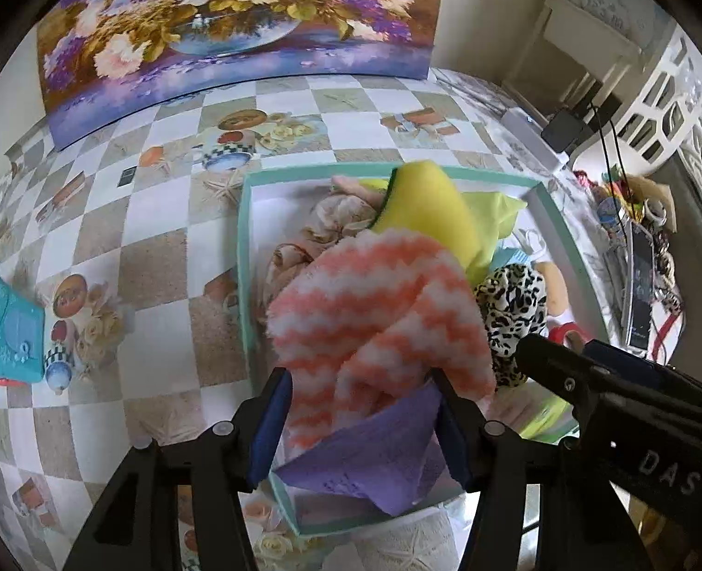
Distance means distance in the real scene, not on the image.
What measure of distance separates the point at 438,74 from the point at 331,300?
48.5 centimetres

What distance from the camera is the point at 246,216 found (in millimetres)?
178

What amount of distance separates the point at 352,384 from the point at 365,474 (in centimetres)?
4.0

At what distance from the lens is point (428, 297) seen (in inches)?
4.50

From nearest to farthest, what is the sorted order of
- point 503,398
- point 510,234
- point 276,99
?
point 503,398 < point 510,234 < point 276,99

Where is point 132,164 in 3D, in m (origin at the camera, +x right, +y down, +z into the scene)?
(-0.234, -0.134, 0.216)

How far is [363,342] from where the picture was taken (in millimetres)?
125

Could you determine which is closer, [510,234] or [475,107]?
[510,234]

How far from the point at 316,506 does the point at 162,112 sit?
1.429 ft

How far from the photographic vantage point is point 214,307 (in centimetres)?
17.6

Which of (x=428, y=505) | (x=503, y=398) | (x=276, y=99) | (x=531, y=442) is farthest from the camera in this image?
(x=276, y=99)

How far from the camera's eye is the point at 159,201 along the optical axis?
0.202m

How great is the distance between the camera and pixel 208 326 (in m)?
0.170

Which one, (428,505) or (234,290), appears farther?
(234,290)

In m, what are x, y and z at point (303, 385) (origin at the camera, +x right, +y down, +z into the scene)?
(-0.024, 0.051, 0.136)

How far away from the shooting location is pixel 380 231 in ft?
0.500

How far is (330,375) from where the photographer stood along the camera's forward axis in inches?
5.28

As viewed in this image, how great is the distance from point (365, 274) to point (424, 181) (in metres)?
0.071

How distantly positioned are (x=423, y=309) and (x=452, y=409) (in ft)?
0.141

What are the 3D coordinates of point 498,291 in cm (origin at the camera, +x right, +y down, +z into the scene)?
(8.9, 0.2, 15.4)

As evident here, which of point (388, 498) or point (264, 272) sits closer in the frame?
point (388, 498)

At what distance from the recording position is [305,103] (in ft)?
0.903

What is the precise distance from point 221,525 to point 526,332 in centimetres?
17.8
